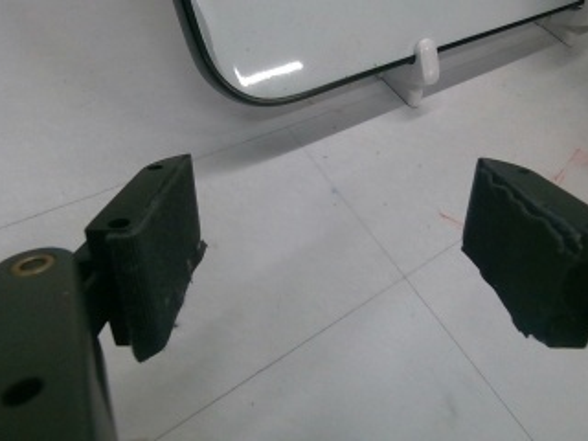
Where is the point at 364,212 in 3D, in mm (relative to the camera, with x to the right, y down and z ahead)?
(32, -4, 178)

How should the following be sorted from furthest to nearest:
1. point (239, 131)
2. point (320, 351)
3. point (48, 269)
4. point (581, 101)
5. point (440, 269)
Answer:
point (581, 101) > point (239, 131) > point (440, 269) > point (320, 351) > point (48, 269)

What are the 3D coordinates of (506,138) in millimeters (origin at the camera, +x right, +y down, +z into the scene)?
(122, -47, 222)

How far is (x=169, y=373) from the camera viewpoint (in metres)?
0.13

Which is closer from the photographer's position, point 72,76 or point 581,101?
point 72,76

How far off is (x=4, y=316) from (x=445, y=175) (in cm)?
18.6

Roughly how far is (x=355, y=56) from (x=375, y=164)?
51 mm

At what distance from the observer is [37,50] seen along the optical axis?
0.19 metres

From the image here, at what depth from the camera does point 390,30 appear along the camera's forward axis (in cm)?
18.8

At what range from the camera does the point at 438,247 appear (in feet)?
0.57

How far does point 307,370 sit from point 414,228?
80mm

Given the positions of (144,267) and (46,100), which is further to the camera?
(46,100)

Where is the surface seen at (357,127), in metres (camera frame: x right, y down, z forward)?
(0.033, -0.048, 0.205)

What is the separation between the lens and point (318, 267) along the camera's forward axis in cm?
15.9

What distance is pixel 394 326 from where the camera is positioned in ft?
0.50

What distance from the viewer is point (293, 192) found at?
6.95 inches

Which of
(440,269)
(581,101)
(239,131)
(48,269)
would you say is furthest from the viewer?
(581,101)

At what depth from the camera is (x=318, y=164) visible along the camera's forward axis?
18.7 centimetres

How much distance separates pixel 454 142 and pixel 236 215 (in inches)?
5.02

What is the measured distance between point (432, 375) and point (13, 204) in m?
0.17

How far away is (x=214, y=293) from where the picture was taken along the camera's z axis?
0.480 ft

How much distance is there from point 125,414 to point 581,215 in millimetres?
131

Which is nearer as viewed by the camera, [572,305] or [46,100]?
[572,305]
